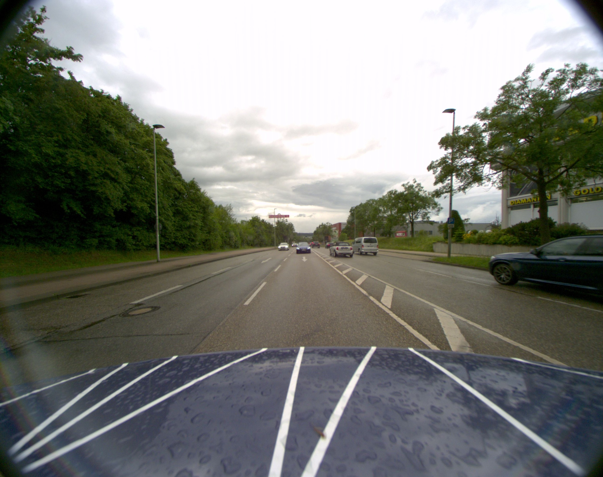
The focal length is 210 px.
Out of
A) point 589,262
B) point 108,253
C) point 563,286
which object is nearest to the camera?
point 589,262

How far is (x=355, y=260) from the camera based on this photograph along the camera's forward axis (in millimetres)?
16892

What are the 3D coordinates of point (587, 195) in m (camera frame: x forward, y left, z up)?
(16.49, -22.20, 3.49)

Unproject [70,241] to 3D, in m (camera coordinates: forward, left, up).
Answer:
(15.04, 16.51, -0.05)

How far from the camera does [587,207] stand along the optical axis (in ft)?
54.7

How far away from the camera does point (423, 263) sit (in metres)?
15.0

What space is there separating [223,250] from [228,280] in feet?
87.8

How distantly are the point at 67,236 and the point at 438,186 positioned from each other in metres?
24.2

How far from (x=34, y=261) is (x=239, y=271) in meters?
11.9

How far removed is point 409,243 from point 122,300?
1398 inches

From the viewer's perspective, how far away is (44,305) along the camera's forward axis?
6293mm

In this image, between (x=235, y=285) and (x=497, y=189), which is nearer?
(x=235, y=285)

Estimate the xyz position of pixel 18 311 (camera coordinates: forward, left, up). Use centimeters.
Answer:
(566, 760, -190)

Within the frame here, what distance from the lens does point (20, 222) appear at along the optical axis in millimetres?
11193

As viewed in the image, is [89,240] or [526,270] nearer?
[526,270]

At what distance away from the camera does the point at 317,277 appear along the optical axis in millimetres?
9432

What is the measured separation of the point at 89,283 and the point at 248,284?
7012mm

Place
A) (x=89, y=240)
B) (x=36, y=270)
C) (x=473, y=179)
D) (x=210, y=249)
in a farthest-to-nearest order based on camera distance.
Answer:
1. (x=210, y=249)
2. (x=89, y=240)
3. (x=36, y=270)
4. (x=473, y=179)

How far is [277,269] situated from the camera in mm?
12707

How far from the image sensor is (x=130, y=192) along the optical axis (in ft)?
55.5

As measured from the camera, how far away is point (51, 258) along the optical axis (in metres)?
13.4

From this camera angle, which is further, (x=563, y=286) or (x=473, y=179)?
(x=473, y=179)

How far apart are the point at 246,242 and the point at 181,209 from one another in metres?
27.5
